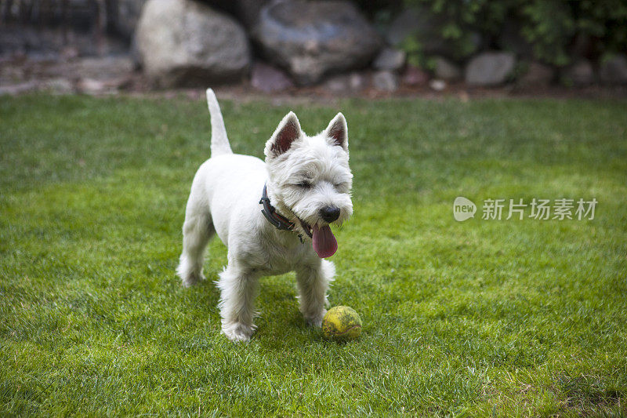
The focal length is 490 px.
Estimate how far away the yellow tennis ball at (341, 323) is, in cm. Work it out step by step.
Endpoints: (322, 323), (362, 323)
True size ≈ 27.5 cm
Size in pixels = 362 - 322 = 40 px
Distance from the camera = focal length · true size / size in pixels = 490 · 27.5 / 40 = 336.9 cm
